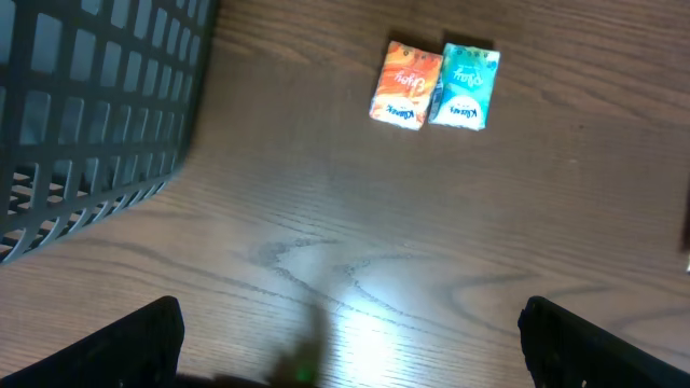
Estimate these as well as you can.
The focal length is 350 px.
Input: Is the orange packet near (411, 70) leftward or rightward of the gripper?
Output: Right, as far as I can tell.
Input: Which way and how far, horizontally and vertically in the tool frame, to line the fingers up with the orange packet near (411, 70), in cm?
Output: Move the gripper 5.9 centimetres to the right and 3.2 centimetres up.
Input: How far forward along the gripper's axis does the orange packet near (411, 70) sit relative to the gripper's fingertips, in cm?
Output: 27.8 centimetres or so.
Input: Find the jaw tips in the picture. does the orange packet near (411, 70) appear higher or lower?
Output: The orange packet near (411, 70) is higher in the picture.
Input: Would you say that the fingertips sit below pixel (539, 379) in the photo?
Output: No.
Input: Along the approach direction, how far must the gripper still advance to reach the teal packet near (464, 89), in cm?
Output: That'd be 26.5 centimetres.
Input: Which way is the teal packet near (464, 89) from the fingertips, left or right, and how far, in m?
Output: Approximately 0.108 metres to the right.
